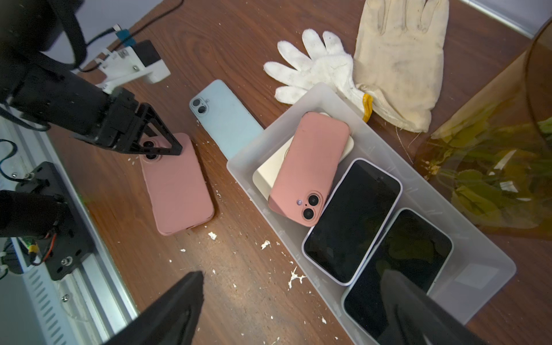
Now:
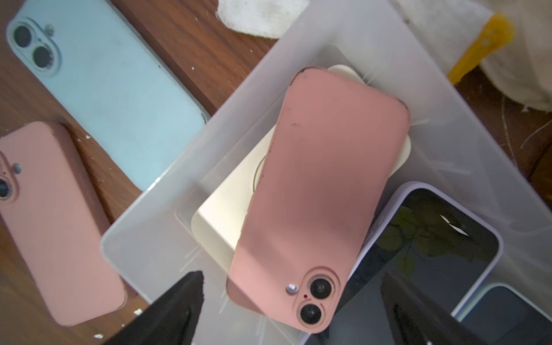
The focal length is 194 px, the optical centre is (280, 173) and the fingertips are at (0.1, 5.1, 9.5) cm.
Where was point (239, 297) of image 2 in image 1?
[275, 207]
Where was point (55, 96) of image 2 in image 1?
[201, 123]
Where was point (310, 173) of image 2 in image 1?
[307, 149]
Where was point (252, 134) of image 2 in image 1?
[283, 141]
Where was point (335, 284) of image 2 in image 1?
[320, 198]
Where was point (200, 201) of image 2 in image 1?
[257, 167]
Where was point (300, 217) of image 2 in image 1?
[302, 168]
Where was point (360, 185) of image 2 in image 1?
[330, 154]
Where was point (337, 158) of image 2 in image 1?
[318, 144]
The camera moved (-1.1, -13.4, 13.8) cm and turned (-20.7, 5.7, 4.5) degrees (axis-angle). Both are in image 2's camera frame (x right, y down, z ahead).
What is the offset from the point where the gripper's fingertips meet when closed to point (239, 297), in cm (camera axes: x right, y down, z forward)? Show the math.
In image 1: (275, 207)
Lens distortion: small
Without the rotation = (275, 207) rotated by (20.7, -5.7, -4.5) degrees = (255, 137)
Shift in y = 137 - 297 = -160 px
Pixels from centre = 137 - 173 = -36 px
Depth = (focal length * move down - pixels from centre * move ahead) / shift = (194 * (-13.4) - (-36) * 13.8) / (-160) = (-2599.6 - (-496.8)) / (-160) = -2102.8 / (-160) = 13.1 cm
Right of the camera ~ -2.8 cm
Down from the camera ~ 7.9 cm
From the fingertips = (right, down, depth) - fingertips = (-2.8, 7.9, 13.1) - (0.1, 5.1, 9.5) = (-2.9, 2.8, 3.6) cm
Would closing now pinch that exact spot? no
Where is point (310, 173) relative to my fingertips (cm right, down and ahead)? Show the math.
In image 1: (307, 149)
Lens distortion: small
Without the rotation = (307, 149) rotated by (20.7, -5.7, -4.5) degrees = (284, 70)
Shift in y = 70 - 173 = -103 px
Pixels from centre = 70 - 173 = -103 px
Depth = (focal length * move down - pixels from centre * move ahead) / shift = (194 * (-13.4) - (-103) * 13.8) / (-103) = (-2599.6 - (-1421.4)) / (-103) = -1178.2 / (-103) = 11.4 cm
Right of the camera = (x - centre x) * depth / focal length = (310 - 280) * 11.4 / 194 = 1.8 cm
Down from the camera = (y - centre y) * depth / focal length = (173 - 173) * 11.4 / 194 = 0.0 cm
From the fingertips = (right, down, depth) - fingertips = (1.8, 0.0, 11.4) - (0.1, 5.1, 9.5) = (1.7, -5.1, 1.9) cm
Would closing now pinch that exact spot? no
